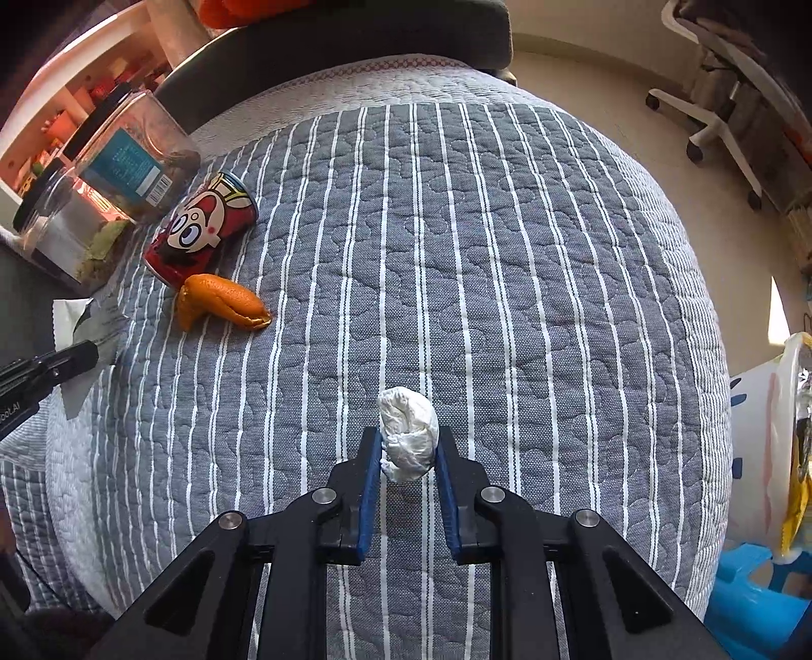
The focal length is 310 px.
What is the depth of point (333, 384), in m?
0.16
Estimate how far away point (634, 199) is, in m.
0.17
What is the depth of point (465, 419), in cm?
14.7
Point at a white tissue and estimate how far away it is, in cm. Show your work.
Pixel: (410, 427)
Edge pixels: (407, 388), (411, 480)
Size in pixels = √((411 − 407)² + (480 − 388)²) = 92 px
True size ≈ 3.6 cm
Distance from the camera = focal length × true size / size in pixels = 310 × 3.6 / 92 = 12.1 cm
